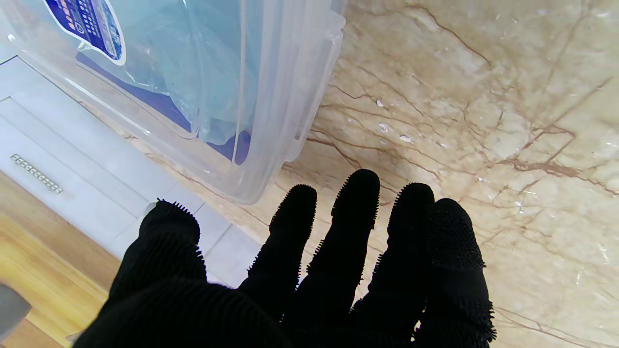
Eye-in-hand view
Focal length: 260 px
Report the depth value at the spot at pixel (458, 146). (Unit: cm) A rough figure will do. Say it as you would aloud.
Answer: Fifteen centimetres.
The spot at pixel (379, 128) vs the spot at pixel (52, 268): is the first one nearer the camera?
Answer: Yes.
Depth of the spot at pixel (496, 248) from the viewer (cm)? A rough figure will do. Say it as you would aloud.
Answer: Eighteen centimetres.
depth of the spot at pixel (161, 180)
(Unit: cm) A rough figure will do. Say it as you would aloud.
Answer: Thirty-eight centimetres.
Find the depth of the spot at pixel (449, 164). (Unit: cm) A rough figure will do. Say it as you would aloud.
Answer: Sixteen centimetres.
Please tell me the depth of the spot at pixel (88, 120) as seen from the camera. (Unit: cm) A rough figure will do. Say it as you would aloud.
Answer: Thirty-eight centimetres.
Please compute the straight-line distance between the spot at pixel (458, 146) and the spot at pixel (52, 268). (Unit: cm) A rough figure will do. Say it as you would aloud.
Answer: Forty-one centimetres.
